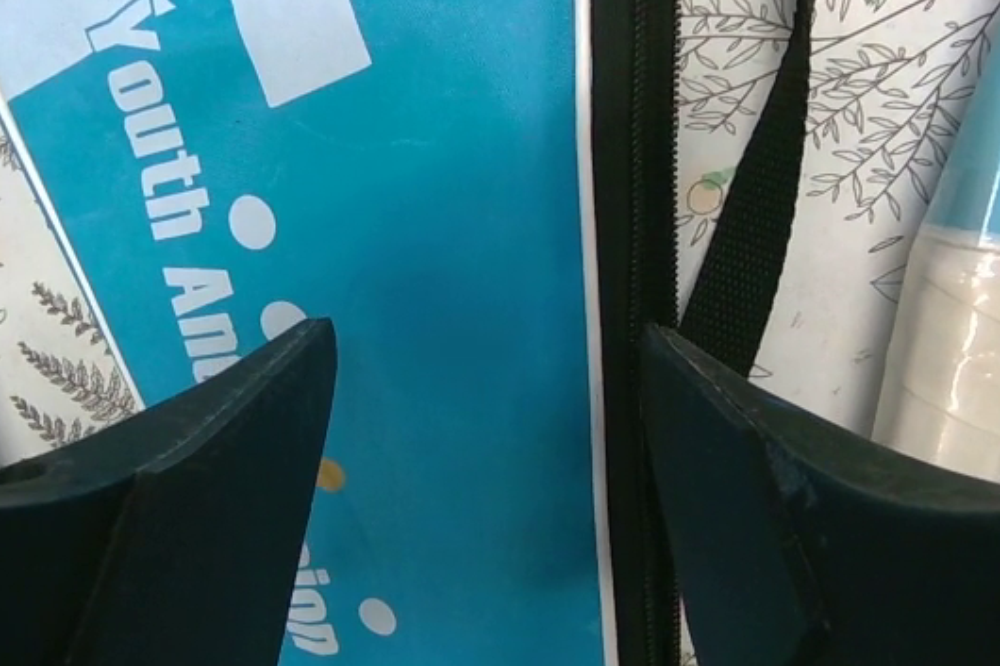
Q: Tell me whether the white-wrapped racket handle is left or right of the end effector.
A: right
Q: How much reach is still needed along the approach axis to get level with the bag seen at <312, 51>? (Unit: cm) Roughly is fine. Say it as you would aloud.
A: four centimetres
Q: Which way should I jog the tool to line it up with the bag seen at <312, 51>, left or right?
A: left
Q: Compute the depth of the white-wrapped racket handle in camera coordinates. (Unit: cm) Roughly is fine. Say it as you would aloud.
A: fifteen centimetres
